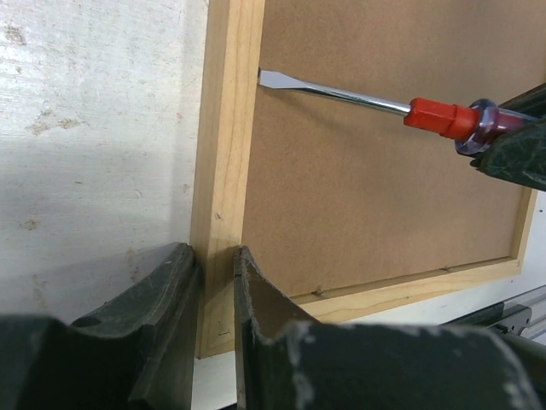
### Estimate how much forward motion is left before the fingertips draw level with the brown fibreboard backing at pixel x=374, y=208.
1.8in

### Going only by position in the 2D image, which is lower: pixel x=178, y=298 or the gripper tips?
pixel x=178, y=298

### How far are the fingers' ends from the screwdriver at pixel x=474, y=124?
4.2in

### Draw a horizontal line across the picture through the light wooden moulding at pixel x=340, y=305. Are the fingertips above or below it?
above

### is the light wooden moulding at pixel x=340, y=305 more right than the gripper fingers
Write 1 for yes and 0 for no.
1

